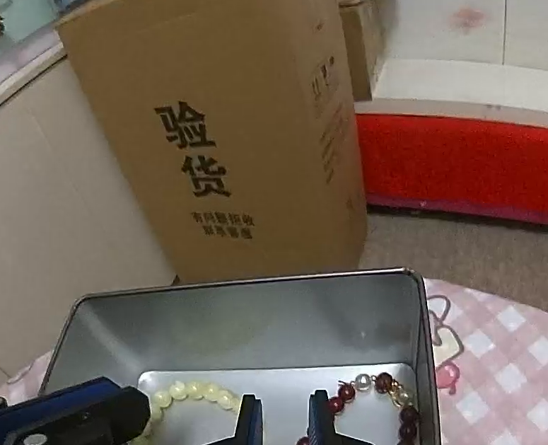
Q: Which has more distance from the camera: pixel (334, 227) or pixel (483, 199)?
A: Pixel (483, 199), by depth.
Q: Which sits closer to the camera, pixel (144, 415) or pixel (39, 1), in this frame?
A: Looks like pixel (144, 415).
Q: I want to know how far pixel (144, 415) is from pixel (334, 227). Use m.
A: roughly 0.813 m
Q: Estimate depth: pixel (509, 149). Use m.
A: Looks like 0.976 m.
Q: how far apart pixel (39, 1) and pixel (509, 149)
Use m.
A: I get 1.152 m.
